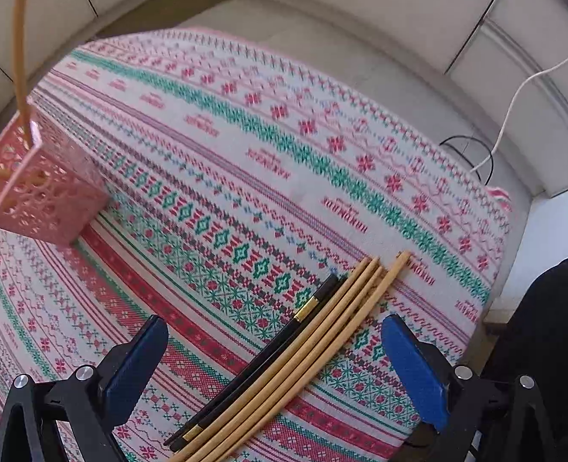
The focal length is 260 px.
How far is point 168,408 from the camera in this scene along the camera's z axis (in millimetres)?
149

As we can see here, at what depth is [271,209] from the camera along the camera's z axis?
7.39 inches

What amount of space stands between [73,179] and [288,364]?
19.4 centimetres

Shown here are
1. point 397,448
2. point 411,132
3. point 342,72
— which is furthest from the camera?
point 342,72

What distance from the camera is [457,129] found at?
20.97 inches

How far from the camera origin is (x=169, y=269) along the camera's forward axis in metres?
0.18

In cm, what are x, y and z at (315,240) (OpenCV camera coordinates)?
(2.2, 0.7, 18.3)

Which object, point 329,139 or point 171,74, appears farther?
point 171,74

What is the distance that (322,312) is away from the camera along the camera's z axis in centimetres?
16.9

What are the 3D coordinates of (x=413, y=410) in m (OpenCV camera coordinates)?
(0.102, 0.136, 0.150)

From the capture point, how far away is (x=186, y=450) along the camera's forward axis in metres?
0.14

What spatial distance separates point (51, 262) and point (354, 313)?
0.27 metres

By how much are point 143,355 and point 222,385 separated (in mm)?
100

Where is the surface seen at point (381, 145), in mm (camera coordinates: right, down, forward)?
(82, -73, 203)

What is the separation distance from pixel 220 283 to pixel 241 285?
1.4 cm

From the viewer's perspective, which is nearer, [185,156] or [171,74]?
[185,156]

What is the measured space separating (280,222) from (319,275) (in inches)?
1.79

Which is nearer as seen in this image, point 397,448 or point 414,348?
point 414,348

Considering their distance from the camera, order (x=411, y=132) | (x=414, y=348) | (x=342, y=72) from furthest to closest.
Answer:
(x=342, y=72) → (x=411, y=132) → (x=414, y=348)

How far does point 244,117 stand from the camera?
208 mm

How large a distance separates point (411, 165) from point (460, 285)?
0.11 metres

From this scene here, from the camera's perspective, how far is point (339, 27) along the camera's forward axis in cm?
61.8

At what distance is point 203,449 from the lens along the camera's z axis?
0.14m
